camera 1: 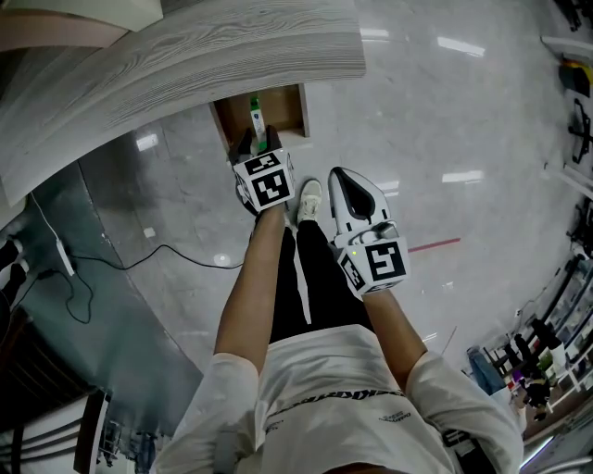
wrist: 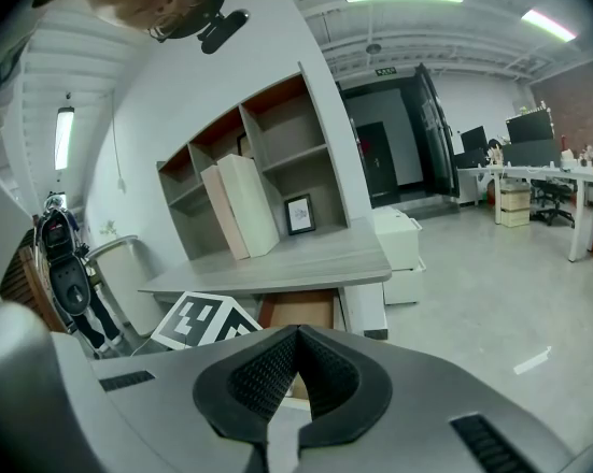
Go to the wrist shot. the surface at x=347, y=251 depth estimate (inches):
13.2
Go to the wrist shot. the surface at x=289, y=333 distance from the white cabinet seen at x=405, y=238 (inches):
37.7
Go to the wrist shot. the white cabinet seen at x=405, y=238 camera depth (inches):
32.3
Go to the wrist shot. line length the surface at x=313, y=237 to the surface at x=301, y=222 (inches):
5.3
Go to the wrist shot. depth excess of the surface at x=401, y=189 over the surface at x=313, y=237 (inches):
114.4
